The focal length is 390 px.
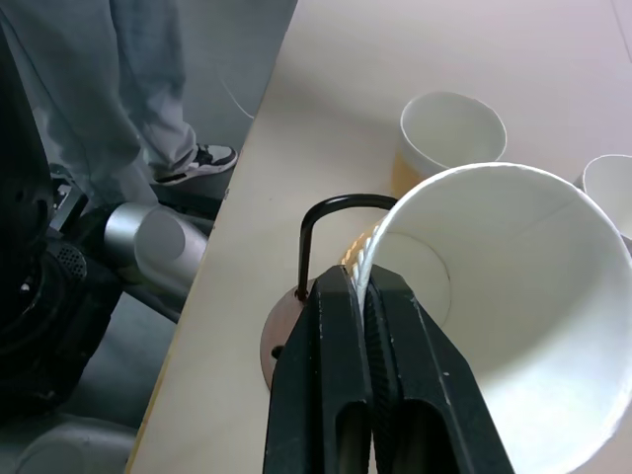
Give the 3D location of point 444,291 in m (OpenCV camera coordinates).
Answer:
(0.052, 0.021, 0.151)

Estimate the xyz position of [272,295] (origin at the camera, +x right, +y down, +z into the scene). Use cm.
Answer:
(-2.8, 4.3, 28.3)

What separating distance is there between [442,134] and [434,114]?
0.057 feet

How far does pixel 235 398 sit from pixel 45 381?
7.41 inches

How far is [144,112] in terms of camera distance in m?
0.85

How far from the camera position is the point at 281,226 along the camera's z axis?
1.020ft

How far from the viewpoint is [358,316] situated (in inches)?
2.73

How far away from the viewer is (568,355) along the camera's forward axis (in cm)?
10.1

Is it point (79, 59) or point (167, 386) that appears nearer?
point (167, 386)

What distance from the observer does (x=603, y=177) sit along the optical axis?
0.867 ft

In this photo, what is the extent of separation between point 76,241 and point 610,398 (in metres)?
0.41

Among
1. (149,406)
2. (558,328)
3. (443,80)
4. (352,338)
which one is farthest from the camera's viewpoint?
(443,80)

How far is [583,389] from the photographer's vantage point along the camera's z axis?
0.09m

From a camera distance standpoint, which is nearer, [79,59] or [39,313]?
[39,313]

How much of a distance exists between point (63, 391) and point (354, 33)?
46.0cm

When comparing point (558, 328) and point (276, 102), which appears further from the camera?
point (276, 102)

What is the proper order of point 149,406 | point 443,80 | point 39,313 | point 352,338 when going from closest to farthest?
point 352,338, point 149,406, point 39,313, point 443,80

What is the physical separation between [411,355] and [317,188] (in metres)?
0.28

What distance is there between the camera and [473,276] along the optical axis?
0.14m

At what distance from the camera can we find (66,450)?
330 millimetres

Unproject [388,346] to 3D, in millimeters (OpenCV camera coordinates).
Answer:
(13, 18, 65)

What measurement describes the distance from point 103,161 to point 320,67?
0.58m

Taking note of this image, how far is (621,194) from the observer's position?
0.888 feet
